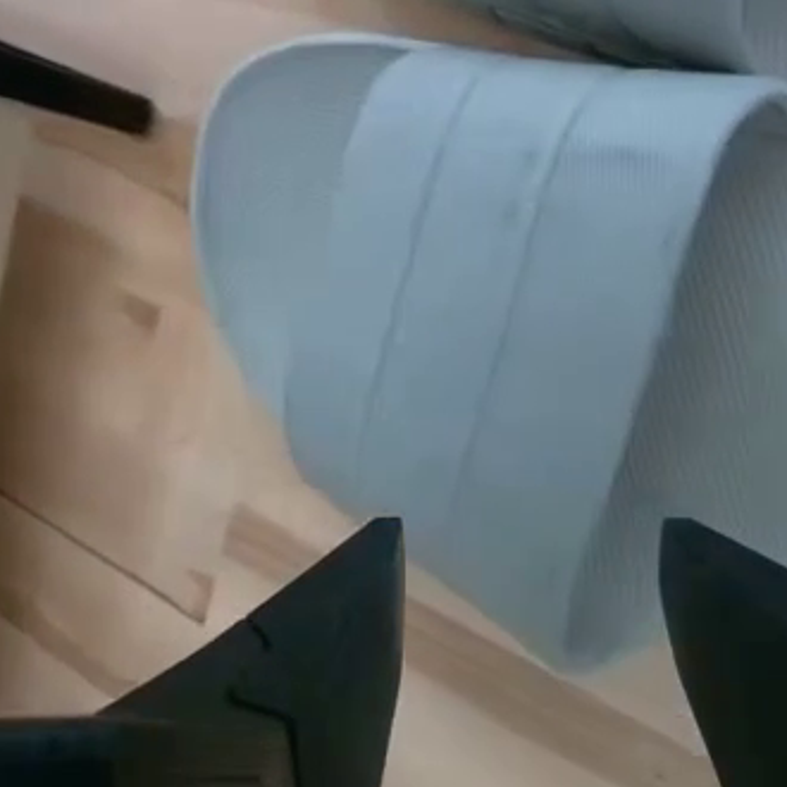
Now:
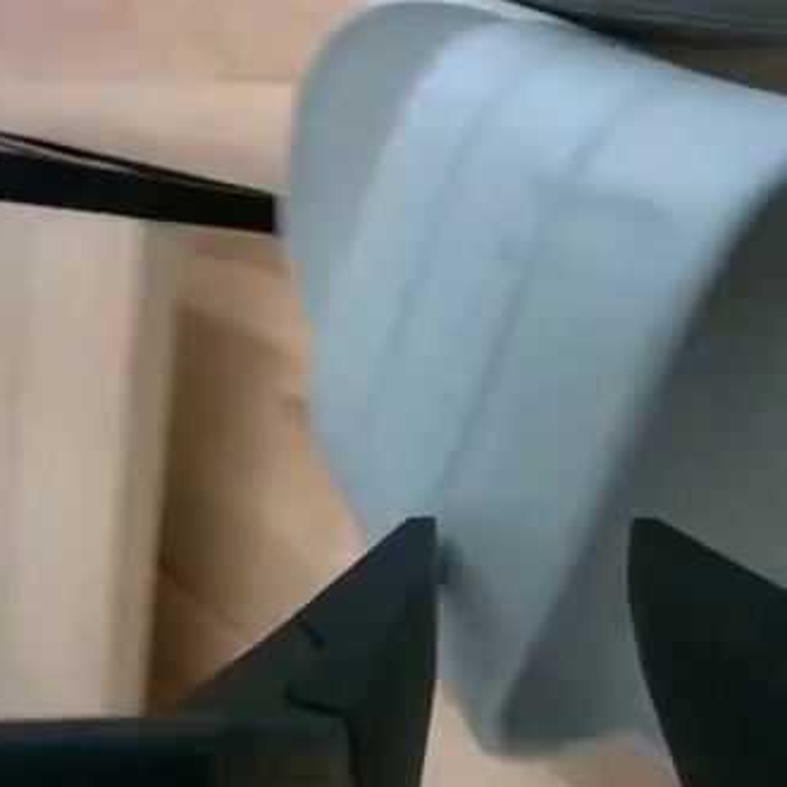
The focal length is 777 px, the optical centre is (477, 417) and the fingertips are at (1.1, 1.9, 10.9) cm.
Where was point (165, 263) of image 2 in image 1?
[13, 142]
